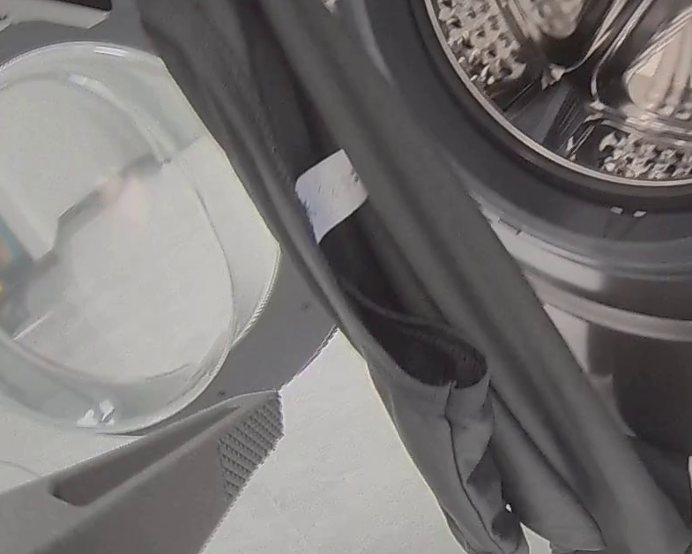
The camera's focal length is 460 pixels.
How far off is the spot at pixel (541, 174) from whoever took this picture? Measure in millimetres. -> 350 millimetres.
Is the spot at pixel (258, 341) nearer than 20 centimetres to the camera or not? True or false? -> False.
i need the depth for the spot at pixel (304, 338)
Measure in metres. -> 0.462 metres.
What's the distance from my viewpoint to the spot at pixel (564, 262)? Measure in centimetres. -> 32.3 centimetres.
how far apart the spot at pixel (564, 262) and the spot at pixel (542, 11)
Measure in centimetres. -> 35.1 centimetres.
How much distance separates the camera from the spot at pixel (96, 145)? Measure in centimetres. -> 33.9 centimetres.
